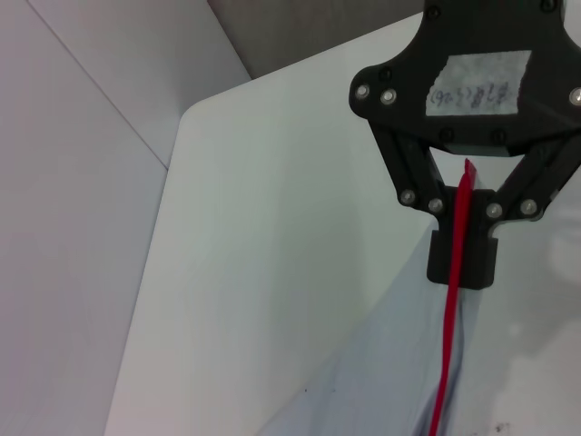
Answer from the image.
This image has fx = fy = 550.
> From where the camera stands, is the spot at pixel (21, 371) or the handwritten paper label at (478, 83) closer?
The handwritten paper label at (478, 83)
> What's the distance between the spot at pixel (14, 336) and the handwritten paper label at (478, 83)? Roughly is fine. Say it as you would aloud.
Thirty-nine centimetres
> How much farther from the camera is the spot at pixel (219, 162) than the spot at pixel (14, 336)? Roughly is fine. Say it as you would aloud.
Nineteen centimetres
> What's the length of the vector from the spot at pixel (353, 262) to the spot at pixel (474, 43)? Roughly is fine. Say it as you would aloud.
Thirty-two centimetres
> From where this photo was taken, how far away is the spot at pixel (391, 281)? Roughly is fine. Say it as you would aloud.
Forty-one centimetres
